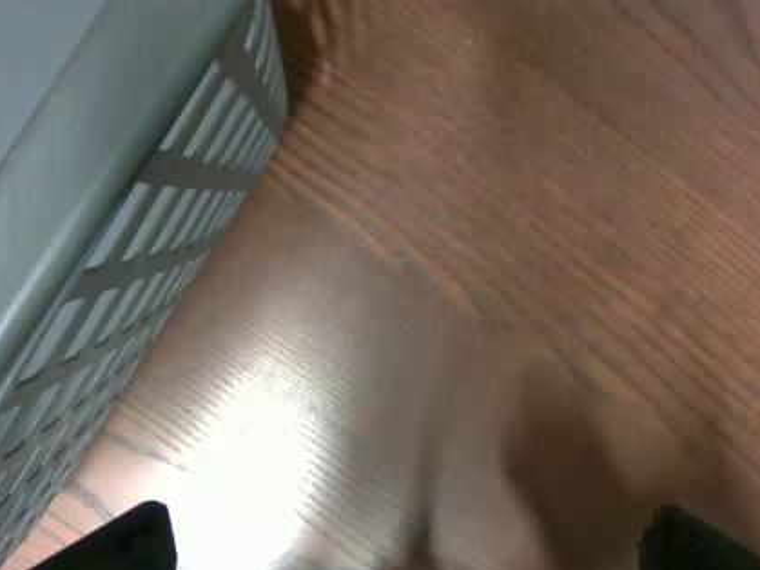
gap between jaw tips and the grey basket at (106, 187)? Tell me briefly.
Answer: Something like 85 mm.
